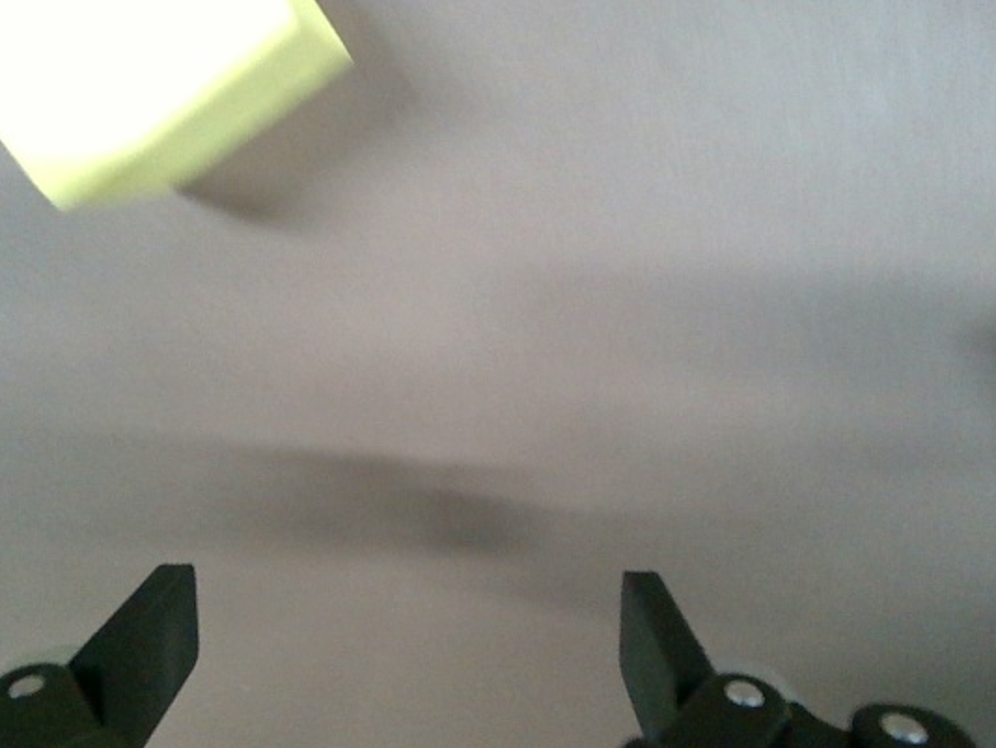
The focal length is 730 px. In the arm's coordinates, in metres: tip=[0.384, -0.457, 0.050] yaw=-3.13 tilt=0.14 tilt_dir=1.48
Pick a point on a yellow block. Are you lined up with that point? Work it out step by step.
Yellow block: pixel (127, 27)
Spot straight below the gripper: (424, 495)
Error right in the image ~ -0.048 m
Error up in the image ~ 0.125 m
Image right, in the arm's axes = (cos(yaw), sin(yaw)) = (cos(-3.13), sin(-3.13)) = (-1.000, -0.012)
Image up, in the arm's axes = (-sin(yaw), cos(yaw)) = (0.012, -1.000)
Move = error right * image right + error up * image up = -0.048 * (-1.000, -0.012) + 0.125 * (0.012, -1.000) = (0.050, -0.124) m
New position = tip + move = (0.384, -0.457) + (0.050, -0.124) = (0.434, -0.581) m
Distance to move = sqrt(0.050**2 + (-0.124)**2) = 0.134 m
Lined up (within 0.02 m)? 0.134 >= 0.02, so no
